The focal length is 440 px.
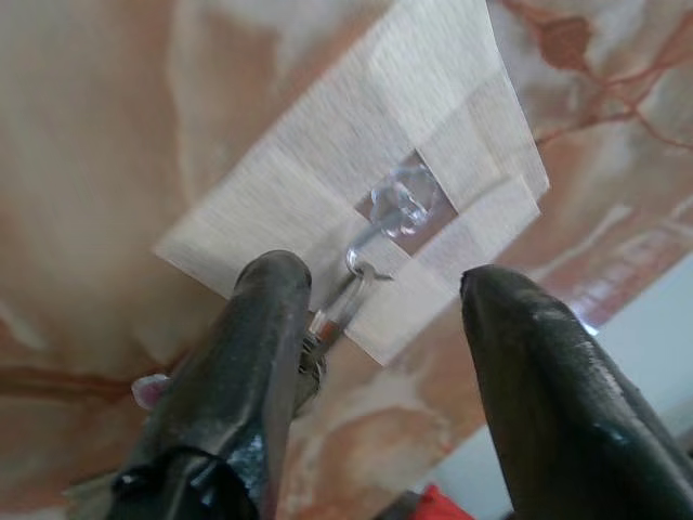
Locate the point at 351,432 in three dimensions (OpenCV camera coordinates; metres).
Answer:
(0.002, 0.088, 0.213)

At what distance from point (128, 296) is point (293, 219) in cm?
4.9

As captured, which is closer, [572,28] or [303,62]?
[303,62]

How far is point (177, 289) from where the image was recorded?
0.397ft

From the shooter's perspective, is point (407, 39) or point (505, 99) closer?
point (407, 39)

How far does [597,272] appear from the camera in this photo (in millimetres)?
244

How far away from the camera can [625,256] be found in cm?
24.9

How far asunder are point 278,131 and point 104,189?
43mm

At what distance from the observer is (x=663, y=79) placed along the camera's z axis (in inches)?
6.73

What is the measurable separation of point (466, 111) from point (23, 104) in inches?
4.30

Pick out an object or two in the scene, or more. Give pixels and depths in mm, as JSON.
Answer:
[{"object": "hook", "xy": [366, 267], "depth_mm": 147}]

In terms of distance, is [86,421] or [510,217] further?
[510,217]

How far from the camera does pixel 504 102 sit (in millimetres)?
135

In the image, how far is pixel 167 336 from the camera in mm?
129

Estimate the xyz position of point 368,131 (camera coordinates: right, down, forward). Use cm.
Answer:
(0.6, -3.3, 11.9)

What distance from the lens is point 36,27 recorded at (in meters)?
0.079

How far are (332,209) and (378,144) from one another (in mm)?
23

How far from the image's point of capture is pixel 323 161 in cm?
11.8
